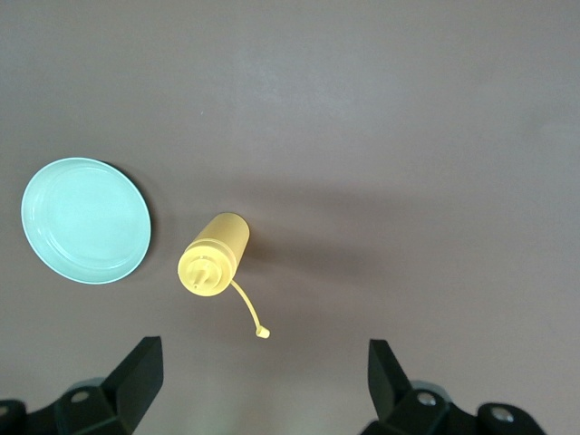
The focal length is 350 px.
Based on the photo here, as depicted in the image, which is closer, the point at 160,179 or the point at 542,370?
the point at 160,179

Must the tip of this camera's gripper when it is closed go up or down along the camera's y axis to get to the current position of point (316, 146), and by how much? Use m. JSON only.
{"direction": "up", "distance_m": 0.167}

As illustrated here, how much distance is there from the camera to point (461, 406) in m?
0.617

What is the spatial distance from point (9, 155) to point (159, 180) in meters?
0.234

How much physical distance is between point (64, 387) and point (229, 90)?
1.981ft

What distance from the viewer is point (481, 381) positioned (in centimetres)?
60.4

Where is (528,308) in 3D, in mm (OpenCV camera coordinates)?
(387, 147, 568)

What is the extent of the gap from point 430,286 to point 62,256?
1.948 feet

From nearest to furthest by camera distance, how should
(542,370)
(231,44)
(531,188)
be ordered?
(231,44) → (531,188) → (542,370)

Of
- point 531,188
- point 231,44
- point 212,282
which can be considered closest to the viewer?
point 212,282

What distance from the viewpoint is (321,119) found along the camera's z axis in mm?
509

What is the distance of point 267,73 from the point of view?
0.496 metres

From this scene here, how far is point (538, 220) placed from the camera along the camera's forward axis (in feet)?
1.750

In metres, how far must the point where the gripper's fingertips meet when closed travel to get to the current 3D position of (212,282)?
0.239

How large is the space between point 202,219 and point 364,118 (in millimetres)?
289

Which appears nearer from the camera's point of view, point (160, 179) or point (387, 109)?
point (387, 109)

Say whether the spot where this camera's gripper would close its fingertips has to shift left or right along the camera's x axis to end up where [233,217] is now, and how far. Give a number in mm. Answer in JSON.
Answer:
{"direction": "left", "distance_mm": 78}

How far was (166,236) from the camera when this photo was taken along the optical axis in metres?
0.558

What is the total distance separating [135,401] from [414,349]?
1.837 feet

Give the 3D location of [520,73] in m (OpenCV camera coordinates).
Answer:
(0.319, -0.203, 0.485)

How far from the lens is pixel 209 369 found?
614mm

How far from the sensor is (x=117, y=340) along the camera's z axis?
0.606m

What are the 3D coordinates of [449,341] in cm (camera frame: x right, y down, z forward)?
(26.4, 20.6, 58.6)

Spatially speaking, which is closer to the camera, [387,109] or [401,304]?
[387,109]

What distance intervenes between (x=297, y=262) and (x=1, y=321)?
527 millimetres

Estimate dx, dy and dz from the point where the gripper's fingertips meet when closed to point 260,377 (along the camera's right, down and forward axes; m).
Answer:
(-0.045, 0.219, 0.451)

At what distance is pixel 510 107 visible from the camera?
49.6 cm
